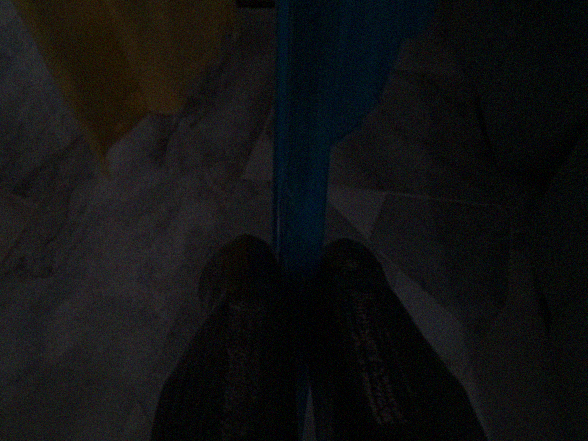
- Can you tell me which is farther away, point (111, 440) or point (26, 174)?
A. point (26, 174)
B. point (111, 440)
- A.
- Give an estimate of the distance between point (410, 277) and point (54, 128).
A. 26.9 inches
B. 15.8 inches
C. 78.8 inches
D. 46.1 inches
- A.
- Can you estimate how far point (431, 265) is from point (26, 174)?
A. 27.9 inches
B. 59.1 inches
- A.
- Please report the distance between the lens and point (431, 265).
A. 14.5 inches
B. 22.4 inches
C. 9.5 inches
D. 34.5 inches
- D.
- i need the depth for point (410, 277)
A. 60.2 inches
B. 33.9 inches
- B.
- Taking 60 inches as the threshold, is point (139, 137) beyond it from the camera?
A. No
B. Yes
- A.
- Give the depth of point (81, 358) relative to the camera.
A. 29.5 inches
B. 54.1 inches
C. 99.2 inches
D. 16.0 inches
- A.
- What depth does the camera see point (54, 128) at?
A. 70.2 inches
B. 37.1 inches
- B.
